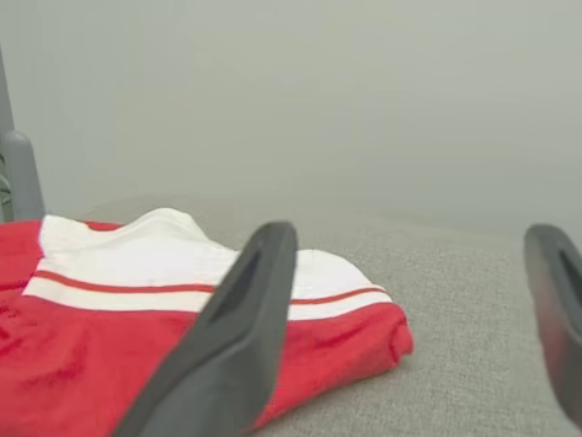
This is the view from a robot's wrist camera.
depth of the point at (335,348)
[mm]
277 millimetres.
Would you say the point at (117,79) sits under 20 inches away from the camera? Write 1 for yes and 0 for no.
0
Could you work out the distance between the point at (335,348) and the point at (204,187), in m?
Looks like 0.596 metres.
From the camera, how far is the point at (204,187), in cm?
The depth is 85.0 centimetres.
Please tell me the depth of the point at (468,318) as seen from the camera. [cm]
Looks like 32.6 centimetres.
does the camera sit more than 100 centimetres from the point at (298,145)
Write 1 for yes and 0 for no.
0
